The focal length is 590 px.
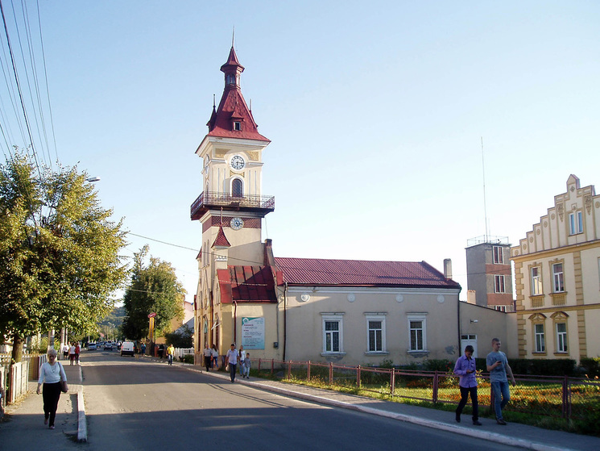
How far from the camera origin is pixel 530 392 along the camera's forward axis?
16208mm

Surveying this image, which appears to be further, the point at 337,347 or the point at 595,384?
the point at 337,347

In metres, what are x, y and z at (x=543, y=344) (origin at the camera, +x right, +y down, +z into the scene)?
(14.78, 7.24, 35.64)

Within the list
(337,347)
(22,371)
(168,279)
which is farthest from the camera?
(168,279)

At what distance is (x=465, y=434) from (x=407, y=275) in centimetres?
2914

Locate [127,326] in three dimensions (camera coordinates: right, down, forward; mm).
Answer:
(-20265, 11835, 68923)

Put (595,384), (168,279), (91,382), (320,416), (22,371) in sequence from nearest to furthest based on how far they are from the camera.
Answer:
(595,384) → (320,416) → (22,371) → (91,382) → (168,279)

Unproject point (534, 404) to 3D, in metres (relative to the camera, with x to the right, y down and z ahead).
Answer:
(5.40, 4.12, 13.51)

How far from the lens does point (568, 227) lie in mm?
33636

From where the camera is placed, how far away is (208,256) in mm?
41620

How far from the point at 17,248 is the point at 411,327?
26337 mm

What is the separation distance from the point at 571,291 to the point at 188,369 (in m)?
23.5

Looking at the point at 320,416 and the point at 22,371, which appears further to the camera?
the point at 22,371

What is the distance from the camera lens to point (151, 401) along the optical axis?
17.3 meters

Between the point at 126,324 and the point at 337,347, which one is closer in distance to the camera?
the point at 337,347

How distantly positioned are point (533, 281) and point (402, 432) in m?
28.0

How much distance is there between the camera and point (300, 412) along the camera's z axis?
576 inches

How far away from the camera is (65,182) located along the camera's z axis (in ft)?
65.6

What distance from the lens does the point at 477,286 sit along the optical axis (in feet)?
231

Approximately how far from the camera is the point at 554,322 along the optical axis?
34.5 metres

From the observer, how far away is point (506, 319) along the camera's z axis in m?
39.5

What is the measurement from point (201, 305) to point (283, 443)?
34.1 meters

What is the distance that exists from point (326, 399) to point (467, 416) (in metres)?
4.75
